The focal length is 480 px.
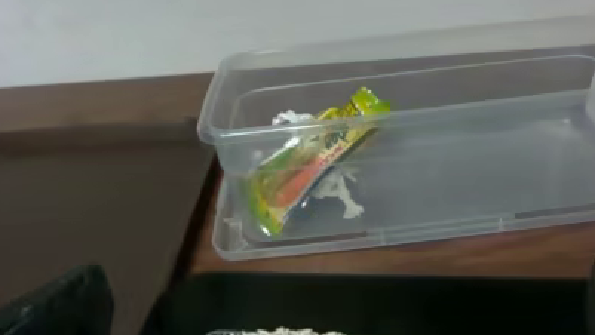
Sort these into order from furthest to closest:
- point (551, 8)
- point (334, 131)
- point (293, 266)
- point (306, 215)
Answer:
point (551, 8) > point (306, 215) > point (293, 266) > point (334, 131)

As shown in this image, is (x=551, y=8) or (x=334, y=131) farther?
(x=551, y=8)

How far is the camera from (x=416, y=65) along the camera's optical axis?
399mm

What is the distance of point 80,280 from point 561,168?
1.223ft

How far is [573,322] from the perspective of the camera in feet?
0.817

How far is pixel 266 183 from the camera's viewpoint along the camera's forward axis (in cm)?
33.9

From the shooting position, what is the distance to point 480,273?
0.998 feet

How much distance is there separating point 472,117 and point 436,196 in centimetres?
7.1

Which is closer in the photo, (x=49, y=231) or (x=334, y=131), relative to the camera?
(x=334, y=131)

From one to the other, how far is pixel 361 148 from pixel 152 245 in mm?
168

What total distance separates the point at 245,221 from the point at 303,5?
12.48 inches

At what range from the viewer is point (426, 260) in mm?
319

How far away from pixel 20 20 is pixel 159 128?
0.270 meters

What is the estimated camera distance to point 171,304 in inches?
11.13

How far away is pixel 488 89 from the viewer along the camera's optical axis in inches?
15.80

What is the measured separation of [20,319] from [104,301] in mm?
24

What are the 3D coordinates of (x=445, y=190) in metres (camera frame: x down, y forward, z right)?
(0.018, 0.365, 0.115)

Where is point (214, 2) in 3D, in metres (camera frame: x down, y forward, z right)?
(-0.199, 0.573, -0.099)

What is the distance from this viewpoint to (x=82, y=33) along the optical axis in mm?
614

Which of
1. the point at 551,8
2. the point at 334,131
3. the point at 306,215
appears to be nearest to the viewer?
the point at 334,131

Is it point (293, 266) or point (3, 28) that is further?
point (3, 28)

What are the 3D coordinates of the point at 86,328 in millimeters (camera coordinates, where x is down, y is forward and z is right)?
(30, 96, -39)

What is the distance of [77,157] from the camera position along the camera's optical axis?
0.483 metres
